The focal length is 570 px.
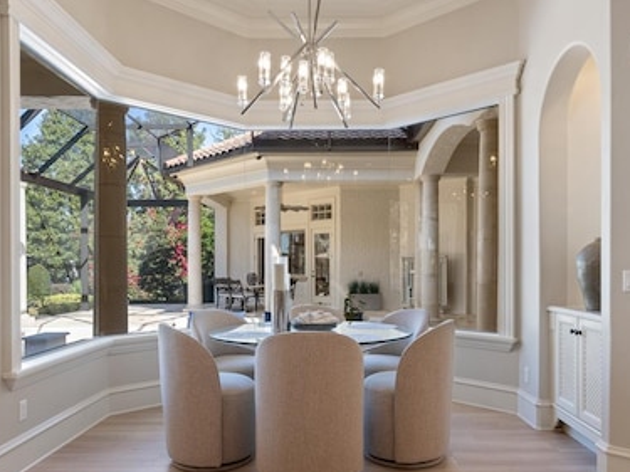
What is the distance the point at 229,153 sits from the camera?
226 inches

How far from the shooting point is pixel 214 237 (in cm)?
577

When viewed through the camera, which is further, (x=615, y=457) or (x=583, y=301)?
(x=583, y=301)

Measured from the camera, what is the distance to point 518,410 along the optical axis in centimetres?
442

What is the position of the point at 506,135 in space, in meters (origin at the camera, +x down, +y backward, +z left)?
(-0.80, -4.53, -1.52)

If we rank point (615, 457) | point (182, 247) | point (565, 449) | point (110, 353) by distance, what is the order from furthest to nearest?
point (182, 247) → point (110, 353) → point (565, 449) → point (615, 457)

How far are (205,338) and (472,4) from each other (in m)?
3.50

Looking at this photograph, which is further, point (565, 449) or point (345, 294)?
point (345, 294)

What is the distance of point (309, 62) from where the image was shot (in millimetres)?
3531

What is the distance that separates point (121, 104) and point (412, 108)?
254 centimetres

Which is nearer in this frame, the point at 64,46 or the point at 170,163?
the point at 64,46

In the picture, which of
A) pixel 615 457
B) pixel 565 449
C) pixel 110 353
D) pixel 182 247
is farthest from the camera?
pixel 182 247

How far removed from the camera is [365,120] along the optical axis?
5.44 m

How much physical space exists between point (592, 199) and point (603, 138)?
114 cm

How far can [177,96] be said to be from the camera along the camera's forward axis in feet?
16.0

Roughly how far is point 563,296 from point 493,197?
108 centimetres

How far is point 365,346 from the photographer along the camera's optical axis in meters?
3.61

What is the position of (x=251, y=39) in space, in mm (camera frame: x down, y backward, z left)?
(-1859, -5347, 606)

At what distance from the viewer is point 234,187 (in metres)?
6.00

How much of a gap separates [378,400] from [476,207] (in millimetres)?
2324

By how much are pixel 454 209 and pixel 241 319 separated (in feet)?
7.49

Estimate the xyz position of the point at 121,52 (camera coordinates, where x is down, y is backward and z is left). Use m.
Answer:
(-1.47, -4.53, 1.56)

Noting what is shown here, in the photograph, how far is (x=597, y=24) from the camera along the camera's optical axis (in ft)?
10.9
